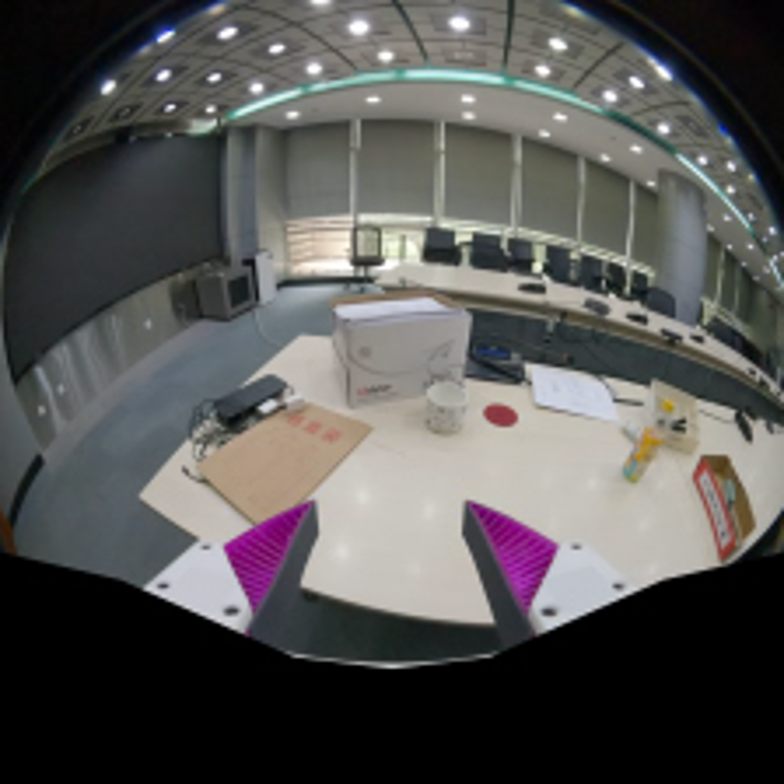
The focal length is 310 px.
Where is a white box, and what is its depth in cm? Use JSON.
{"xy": [400, 344], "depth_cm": 69.2}
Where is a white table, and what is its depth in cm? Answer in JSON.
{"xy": [404, 502], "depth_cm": 51.9}
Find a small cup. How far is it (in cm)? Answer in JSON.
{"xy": [446, 407], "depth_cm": 63.4}
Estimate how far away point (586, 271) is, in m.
4.358
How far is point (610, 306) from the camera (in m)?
1.939
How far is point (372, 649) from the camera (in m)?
0.818
